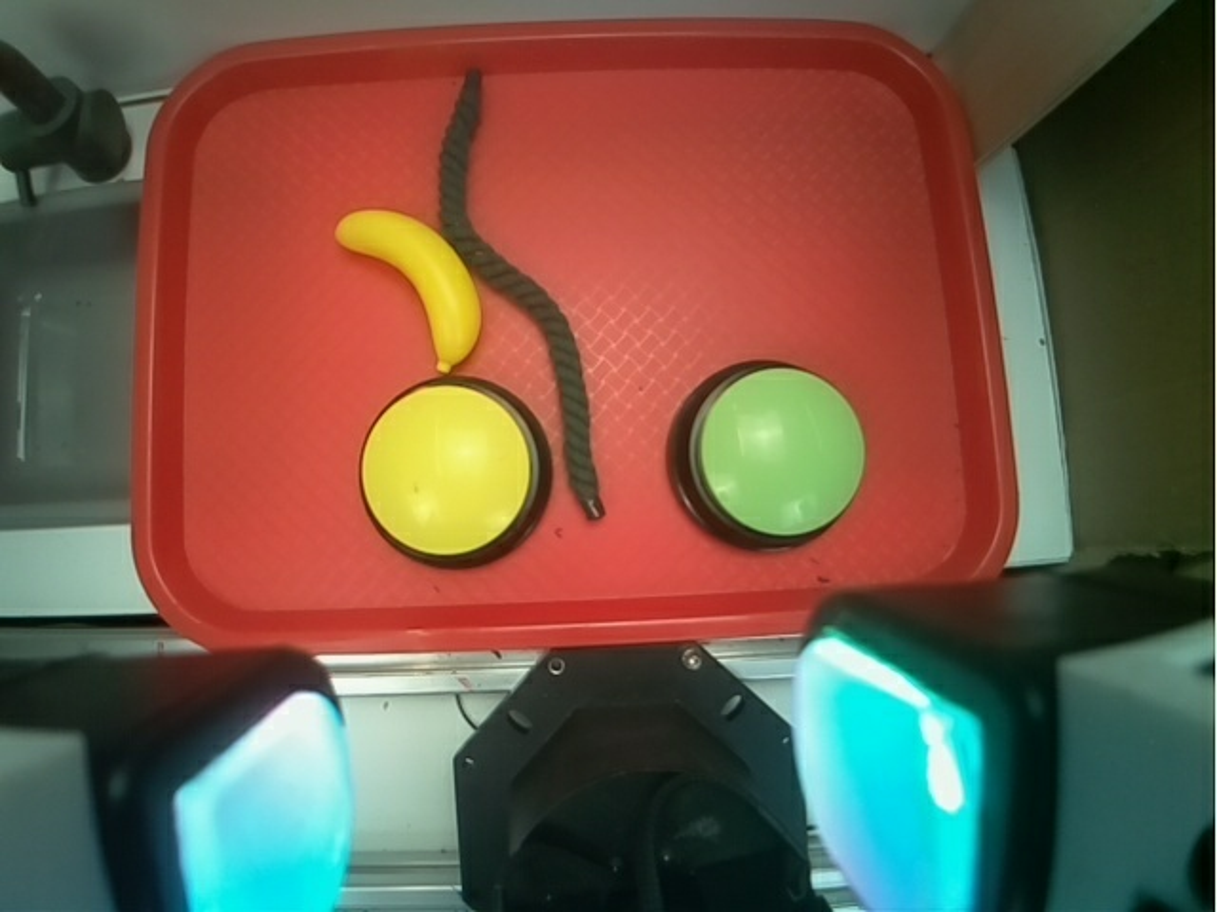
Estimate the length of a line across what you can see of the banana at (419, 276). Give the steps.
Actual size ≈ 8.7 cm
Edges: (367, 209), (475, 347)
Apparent size = √((475 - 367)² + (347 - 209)²) = 175 px
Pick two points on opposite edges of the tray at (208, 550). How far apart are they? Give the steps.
Actual size ≈ 42.7 cm
Edges: (137, 342), (994, 330)
Apparent size = √((994 - 137)² + (342 - 330)²) = 857 px
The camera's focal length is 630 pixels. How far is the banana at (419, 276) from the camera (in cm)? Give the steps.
Distance = focal length × actual size / apparent size = 630 × 8.7 / 175 = 31.3 cm
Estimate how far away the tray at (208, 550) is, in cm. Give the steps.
Distance = focal length × actual size / apparent size = 630 × 42.7 / 857 = 31.4 cm
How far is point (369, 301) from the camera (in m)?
0.31
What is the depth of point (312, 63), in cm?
30.9
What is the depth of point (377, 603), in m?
0.30
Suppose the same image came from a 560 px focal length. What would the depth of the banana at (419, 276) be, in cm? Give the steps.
Distance = focal length × actual size / apparent size = 560 × 8.7 / 175 = 27.8 cm
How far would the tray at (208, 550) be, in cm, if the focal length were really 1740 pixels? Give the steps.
Distance = focal length × actual size / apparent size = 1740 × 42.7 / 857 = 86.7 cm
